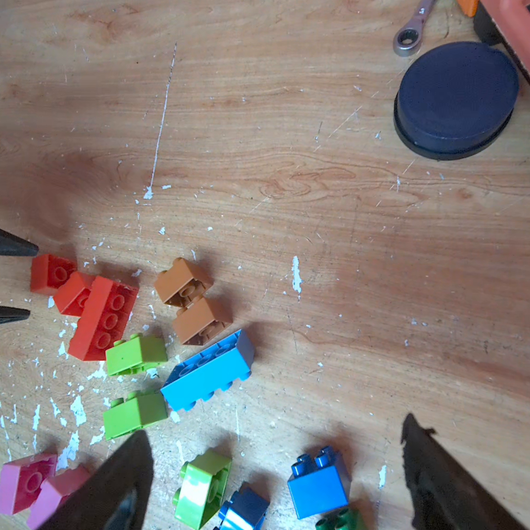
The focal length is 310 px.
Suppose the image were accidentally flipped horizontally. Would the pink brick near (25,474) then show up to the left or right of the lime green plastic brick near (205,472)? Right.
To move the view from the pink brick near (25,474) over to the lime green plastic brick near (205,472), should the camera pan left or right? Right.
